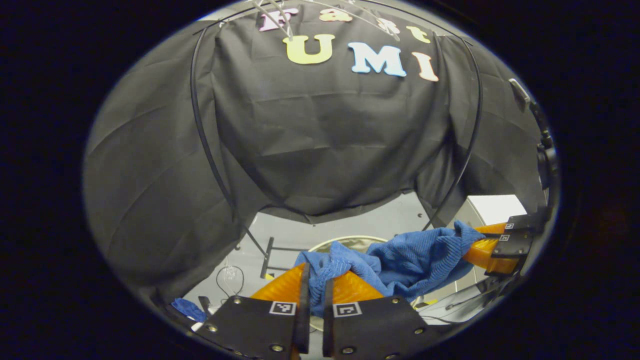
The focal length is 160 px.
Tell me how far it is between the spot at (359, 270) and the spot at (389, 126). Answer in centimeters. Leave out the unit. 80.0
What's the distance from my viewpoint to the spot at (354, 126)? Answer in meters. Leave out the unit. 0.728
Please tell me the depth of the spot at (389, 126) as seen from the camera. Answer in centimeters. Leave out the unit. 71.7
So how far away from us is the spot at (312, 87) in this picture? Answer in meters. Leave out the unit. 0.635
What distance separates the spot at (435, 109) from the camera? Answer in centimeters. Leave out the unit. 65.8
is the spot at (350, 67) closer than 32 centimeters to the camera No
